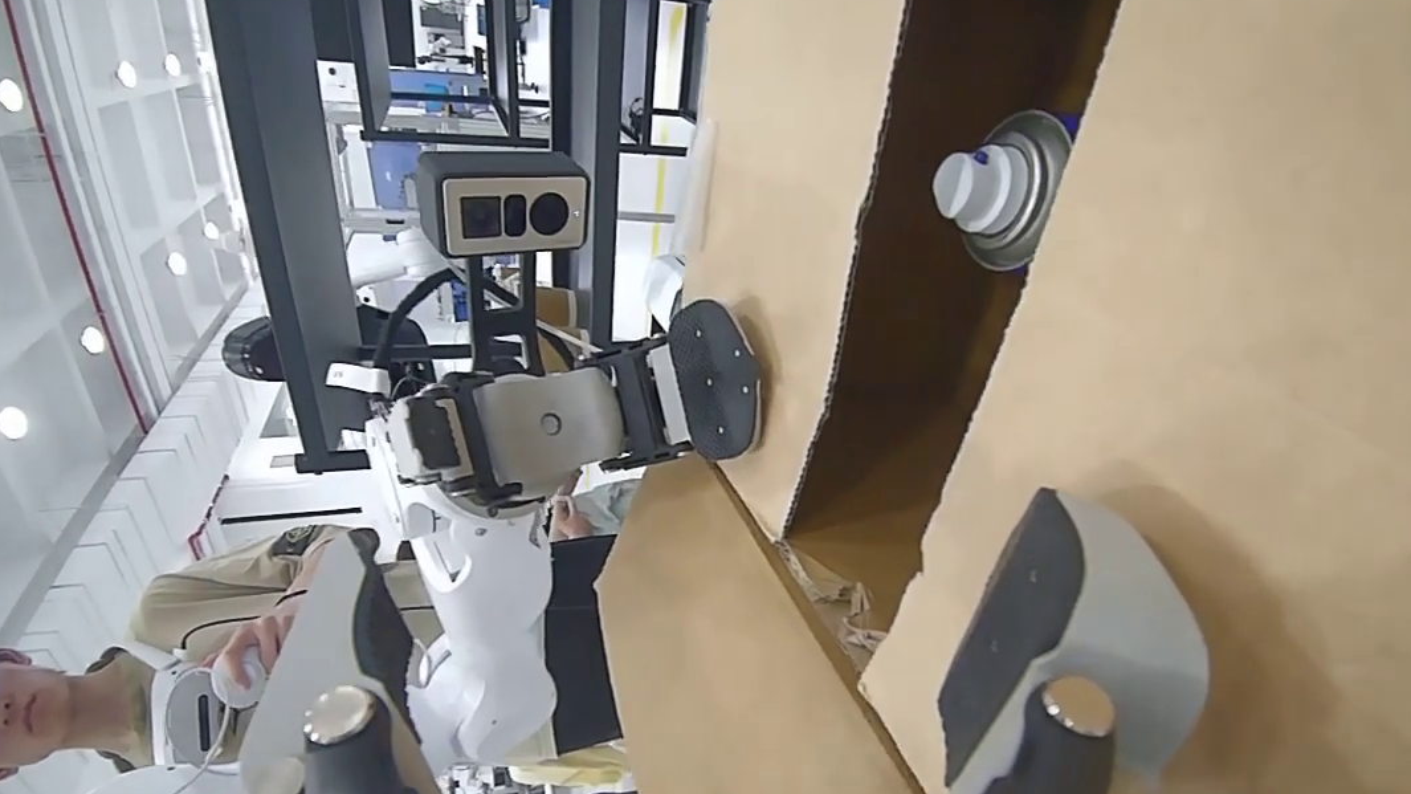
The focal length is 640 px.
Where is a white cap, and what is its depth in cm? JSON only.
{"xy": [994, 184], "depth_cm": 16.1}
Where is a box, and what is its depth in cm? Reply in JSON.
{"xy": [1280, 296], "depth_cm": 7.5}
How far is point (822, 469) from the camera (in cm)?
22.8
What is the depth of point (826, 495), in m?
0.23
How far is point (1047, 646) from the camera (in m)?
0.08
